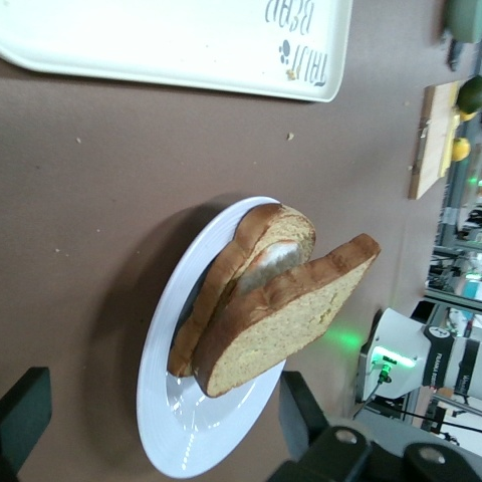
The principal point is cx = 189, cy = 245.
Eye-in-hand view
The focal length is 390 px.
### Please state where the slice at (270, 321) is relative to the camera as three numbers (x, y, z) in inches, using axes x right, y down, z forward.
(2.0, 1.9, 9.6)

